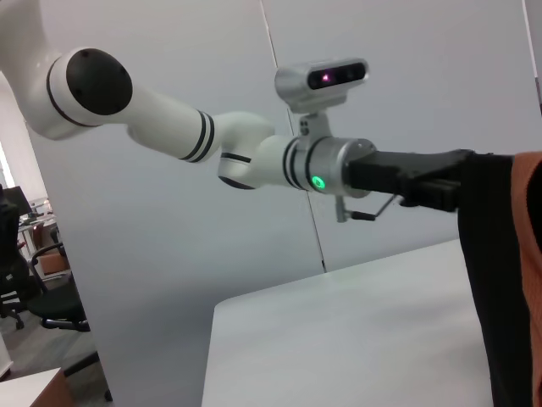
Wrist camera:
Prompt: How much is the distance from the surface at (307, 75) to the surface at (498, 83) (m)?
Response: Approximately 0.528 m.

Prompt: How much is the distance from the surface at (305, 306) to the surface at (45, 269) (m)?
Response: Approximately 3.700 m.

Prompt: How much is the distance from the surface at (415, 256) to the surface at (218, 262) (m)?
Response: Approximately 0.317 m.

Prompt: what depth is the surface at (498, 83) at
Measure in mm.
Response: Approximately 845 mm.

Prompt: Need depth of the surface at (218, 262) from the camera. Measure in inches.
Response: Approximately 33.3 in.

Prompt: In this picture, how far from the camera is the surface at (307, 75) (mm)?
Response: Approximately 445 mm.

